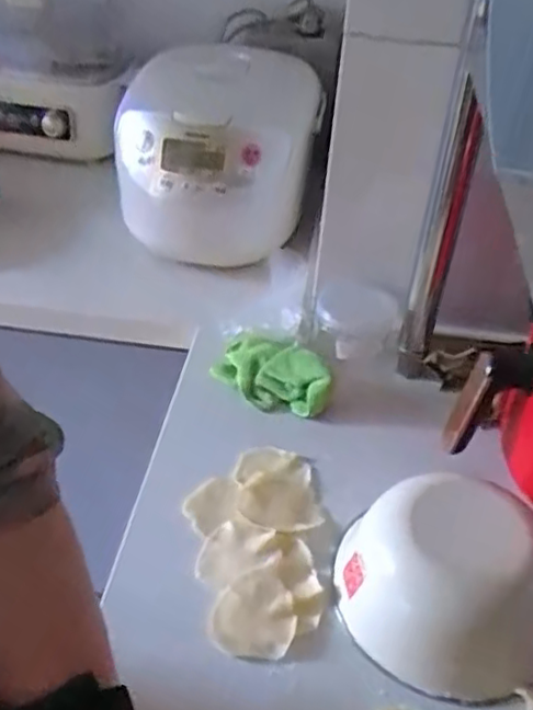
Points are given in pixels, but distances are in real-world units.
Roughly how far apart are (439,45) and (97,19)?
2.775 feet

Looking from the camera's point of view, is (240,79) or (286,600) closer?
(286,600)

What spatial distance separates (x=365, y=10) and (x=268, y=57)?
15.18 inches

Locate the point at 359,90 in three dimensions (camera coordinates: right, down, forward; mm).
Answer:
(109, -310, 846)

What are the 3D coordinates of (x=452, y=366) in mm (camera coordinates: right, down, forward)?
(201, 13, 771)

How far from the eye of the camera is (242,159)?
0.856 meters

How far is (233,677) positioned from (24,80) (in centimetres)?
107.1

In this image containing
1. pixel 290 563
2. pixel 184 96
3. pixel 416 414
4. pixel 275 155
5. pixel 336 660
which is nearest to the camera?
pixel 336 660

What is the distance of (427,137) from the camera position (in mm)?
772

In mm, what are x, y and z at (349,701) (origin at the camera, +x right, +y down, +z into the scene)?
(62, 261, 529)

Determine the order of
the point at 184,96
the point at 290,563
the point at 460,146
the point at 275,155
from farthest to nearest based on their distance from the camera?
1. the point at 184,96
2. the point at 275,155
3. the point at 460,146
4. the point at 290,563

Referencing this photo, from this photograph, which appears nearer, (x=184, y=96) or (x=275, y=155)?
(x=275, y=155)

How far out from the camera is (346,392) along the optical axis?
2.879 ft

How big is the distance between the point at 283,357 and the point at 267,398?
48 mm

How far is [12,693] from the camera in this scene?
37.9cm

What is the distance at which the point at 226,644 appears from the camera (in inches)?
22.22

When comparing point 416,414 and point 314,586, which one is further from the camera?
point 416,414

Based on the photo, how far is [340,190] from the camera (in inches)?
40.56

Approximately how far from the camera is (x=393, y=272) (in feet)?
3.410

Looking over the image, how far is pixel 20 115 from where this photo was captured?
1.228 m

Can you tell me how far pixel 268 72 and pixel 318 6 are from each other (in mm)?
141

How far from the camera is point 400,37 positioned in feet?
2.249

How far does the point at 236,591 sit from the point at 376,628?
118 millimetres
